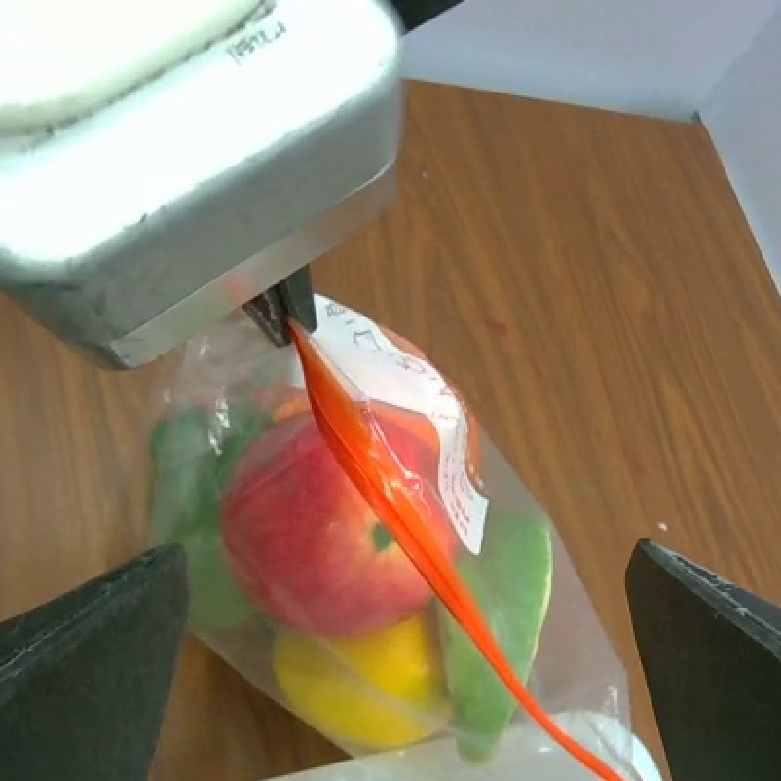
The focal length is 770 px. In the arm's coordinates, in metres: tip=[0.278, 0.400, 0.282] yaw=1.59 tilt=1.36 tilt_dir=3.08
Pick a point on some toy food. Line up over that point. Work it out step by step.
Toy food: at (341, 575)
Going straight down, the gripper lands at: (217, 737)
Error right in the picture ~ 0.010 m
Error up in the picture ~ 0.026 m
Picture right, in the arm's axes = (cos(yaw), sin(yaw)) = (cos(1.59), sin(1.59)) = (-0.019, 1.000)
Picture up, in the arm's axes = (-sin(yaw), cos(yaw)) = (-1.000, -0.019)
Move = error right * picture right + error up * picture up = 0.010 * (-0.019, 1.000) + 0.026 * (-1.000, -0.019) = (-0.026, 0.010) m
Goal = tip + move = (0.278, 0.400) + (-0.026, 0.010) = (0.252, 0.410) m
Length of the move = sqrt((-0.026)**2 + 0.010**2) = 0.028 m
Lined up before the move (within 0.02 m)? 0.028 >= 0.02, so no
